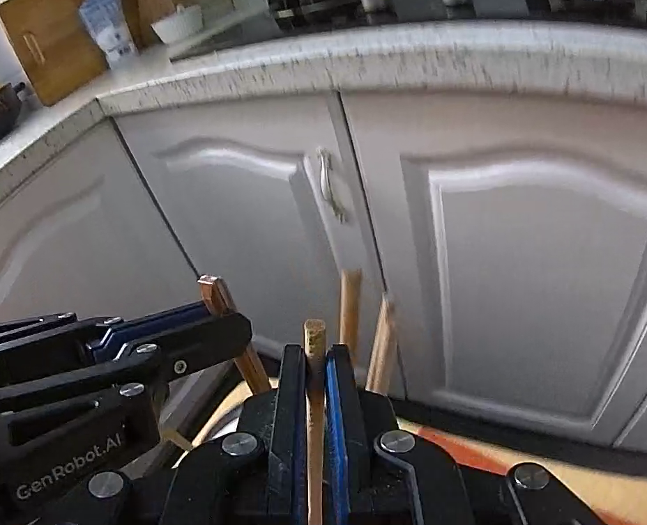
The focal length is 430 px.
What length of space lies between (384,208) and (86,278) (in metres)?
0.52

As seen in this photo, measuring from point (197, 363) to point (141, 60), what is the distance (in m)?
0.79

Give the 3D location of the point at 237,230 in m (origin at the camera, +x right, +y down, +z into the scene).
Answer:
(-0.144, -0.054, 0.710)

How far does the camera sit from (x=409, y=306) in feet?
2.09

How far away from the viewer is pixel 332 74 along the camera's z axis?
39.3 centimetres

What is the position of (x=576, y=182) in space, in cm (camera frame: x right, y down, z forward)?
(25.2, -7.8, 36.8)

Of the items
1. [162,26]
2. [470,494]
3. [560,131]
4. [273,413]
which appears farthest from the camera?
[162,26]

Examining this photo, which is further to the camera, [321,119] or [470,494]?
[321,119]

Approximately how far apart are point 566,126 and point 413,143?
0.16 meters

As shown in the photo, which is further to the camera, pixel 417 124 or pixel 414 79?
pixel 417 124

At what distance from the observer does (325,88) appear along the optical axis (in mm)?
410

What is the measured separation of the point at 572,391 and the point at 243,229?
0.61 meters

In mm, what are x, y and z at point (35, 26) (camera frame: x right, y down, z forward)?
(-616, -507, 667)

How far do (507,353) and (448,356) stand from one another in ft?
0.35

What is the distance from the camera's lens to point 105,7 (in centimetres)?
74.0

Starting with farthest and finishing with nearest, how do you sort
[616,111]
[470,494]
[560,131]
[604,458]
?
[604,458]
[560,131]
[616,111]
[470,494]

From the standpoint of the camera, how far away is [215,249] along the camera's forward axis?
794mm

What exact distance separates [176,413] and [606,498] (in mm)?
888

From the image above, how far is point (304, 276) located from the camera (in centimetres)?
71.0

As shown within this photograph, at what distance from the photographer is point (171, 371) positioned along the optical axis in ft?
0.45

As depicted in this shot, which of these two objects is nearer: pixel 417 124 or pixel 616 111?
pixel 616 111

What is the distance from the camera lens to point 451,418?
0.81 meters

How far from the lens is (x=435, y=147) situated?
0.43 meters
